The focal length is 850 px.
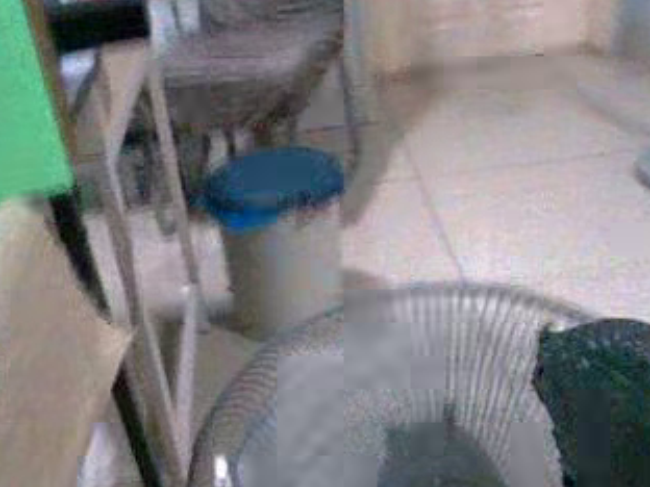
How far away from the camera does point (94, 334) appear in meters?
0.59

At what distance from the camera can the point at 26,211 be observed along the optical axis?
21.09 inches

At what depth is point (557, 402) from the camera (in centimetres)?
10.1

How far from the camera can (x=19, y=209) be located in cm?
53.6

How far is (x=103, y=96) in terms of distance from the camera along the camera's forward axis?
0.95 metres

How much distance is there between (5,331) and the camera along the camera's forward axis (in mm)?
465

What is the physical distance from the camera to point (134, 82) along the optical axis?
115.8cm

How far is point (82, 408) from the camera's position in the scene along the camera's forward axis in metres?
0.54

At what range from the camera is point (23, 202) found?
21.31 inches

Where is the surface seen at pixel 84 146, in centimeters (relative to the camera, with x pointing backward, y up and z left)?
(-92.5, 10.9, 27.0)
